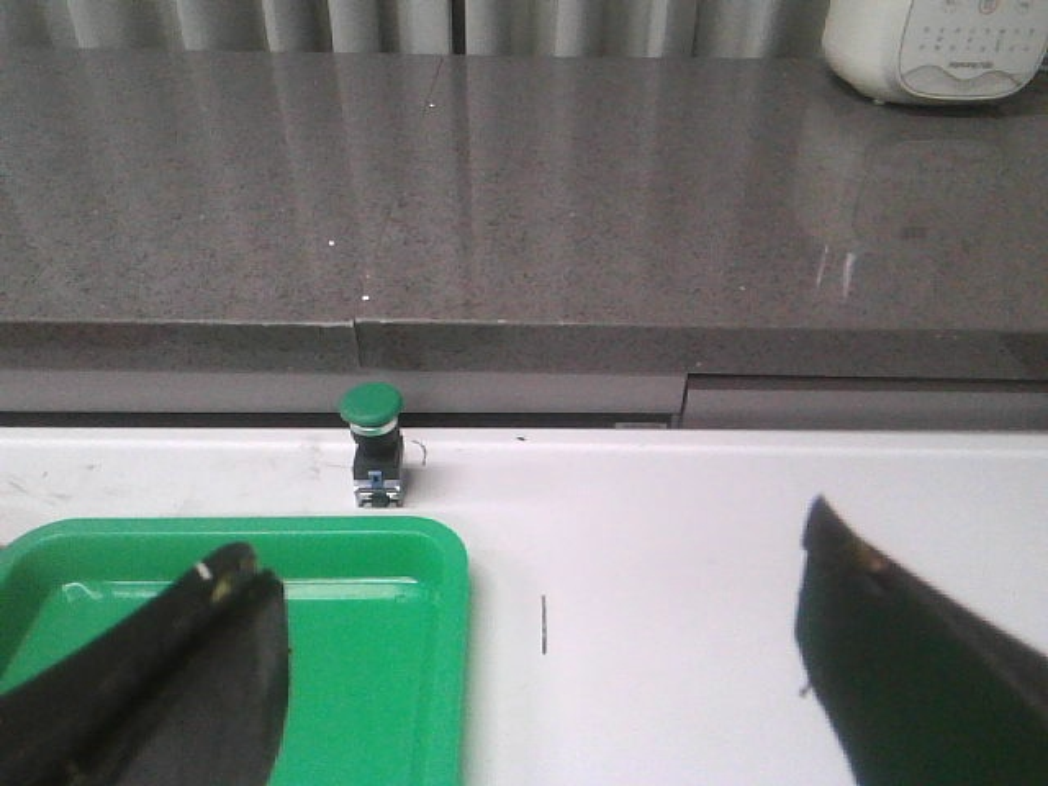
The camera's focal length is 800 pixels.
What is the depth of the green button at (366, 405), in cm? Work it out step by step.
Physical span ≈ 3.7 cm
Opposite edges: (339, 405), (402, 405)
Span in the image = 402 − 339 = 63 px
Distance = focal length × physical span ÷ span in the image = 800 × 3.7 ÷ 63 = 47.0 cm
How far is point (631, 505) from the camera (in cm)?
52.4
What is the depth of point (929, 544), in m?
0.499
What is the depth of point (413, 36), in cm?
105.5
